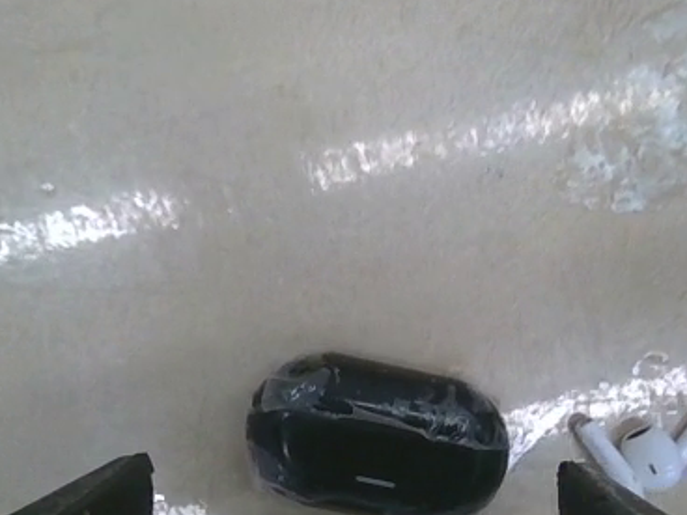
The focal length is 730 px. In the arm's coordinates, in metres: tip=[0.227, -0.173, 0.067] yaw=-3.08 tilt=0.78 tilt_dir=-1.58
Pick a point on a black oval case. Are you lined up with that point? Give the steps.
Black oval case: at (378, 439)
Where the gripper would land if lowered straight down: (349, 445)
Error right in the picture ≈ 0.007 m
Error up in the picture ≈ 0.002 m
Picture right, in the arm's axes = (cos(yaw), sin(yaw)) = (cos(-3.08), sin(-3.08)) = (-0.998, -0.062)
Picture up, in the arm's axes = (-sin(yaw), cos(yaw)) = (0.062, -0.998)
Move = error right · picture right + error up · picture up = 0.007 · (-0.998, -0.062) + 0.002 · (0.062, -0.998) = (-0.007, -0.002) m
New position = tip + move = (0.227, -0.173) + (-0.007, -0.002) = (0.220, -0.175) m
Length of the move = √((-0.007)² + (-0.002)²) = 0.007 m
Lined up (within 0.02 m)? 0.007 < 0.02, so yes
